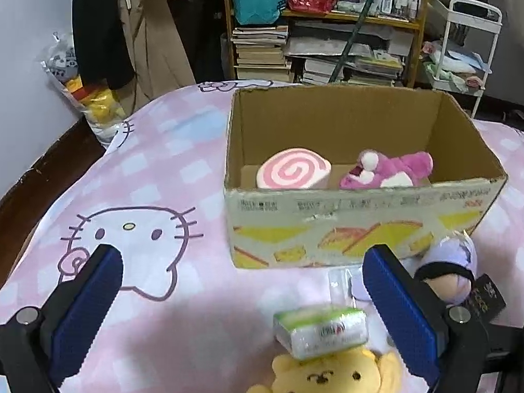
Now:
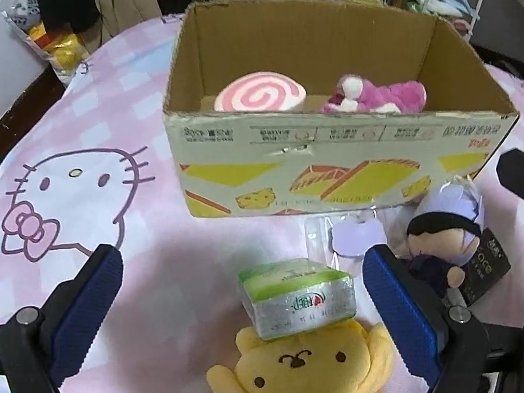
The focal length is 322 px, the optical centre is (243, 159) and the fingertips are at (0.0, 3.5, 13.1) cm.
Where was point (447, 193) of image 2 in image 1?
[446, 246]
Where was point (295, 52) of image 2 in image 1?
[321, 130]
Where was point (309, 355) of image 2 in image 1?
[331, 374]
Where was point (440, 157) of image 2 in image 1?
[440, 217]
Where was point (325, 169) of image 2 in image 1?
[346, 230]
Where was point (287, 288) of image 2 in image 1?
[315, 320]
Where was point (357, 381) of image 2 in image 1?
out of view
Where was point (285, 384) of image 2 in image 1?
out of view
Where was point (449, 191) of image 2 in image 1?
[447, 244]
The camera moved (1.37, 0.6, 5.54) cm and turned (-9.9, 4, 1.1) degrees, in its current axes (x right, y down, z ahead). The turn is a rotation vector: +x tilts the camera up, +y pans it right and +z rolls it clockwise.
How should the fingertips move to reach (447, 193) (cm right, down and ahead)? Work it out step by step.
Match in image 1: (446, 246)
Lens distortion: too large to triangulate
Estimated depth ≈ 19.1 cm
Right of the camera ≈ 14.3 cm
Down from the camera ≈ 2.4 cm
Offset = (right, down, depth) - fingertips = (14.3, 2.4, 19.1) - (0.0, 3.5, 13.1) = (14.3, -1.1, 6.0) cm
Between the fingers? no
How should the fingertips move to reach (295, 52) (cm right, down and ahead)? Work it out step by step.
Match in image 1: (321, 130)
Lens distortion: too large to triangulate
Estimated depth ≈ 28.5 cm
Right of the camera ≈ 4.8 cm
Down from the camera ≈ -9.9 cm
Offset = (right, down, depth) - fingertips = (4.8, -9.9, 28.5) - (0.0, 3.5, 13.1) = (4.8, -13.4, 15.4) cm
Between the fingers? no
